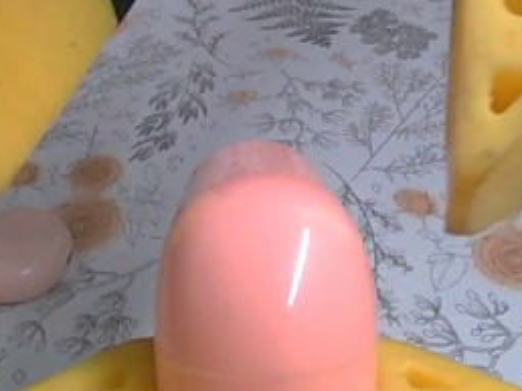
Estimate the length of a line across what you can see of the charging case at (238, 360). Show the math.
True span ≈ 2.0 cm
Opposite edges: (156, 360), (375, 360)
Span in the image = 375 - 156 = 219 px
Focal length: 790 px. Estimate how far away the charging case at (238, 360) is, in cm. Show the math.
Distance = focal length · true span / span in the image = 790 · 2.0 / 219 = 7.2 cm
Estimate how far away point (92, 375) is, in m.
0.079
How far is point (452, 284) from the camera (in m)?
0.341
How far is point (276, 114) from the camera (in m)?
0.458
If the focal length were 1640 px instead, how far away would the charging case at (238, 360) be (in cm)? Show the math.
Distance = focal length · true span / span in the image = 1640 · 2.0 / 219 = 15.0 cm
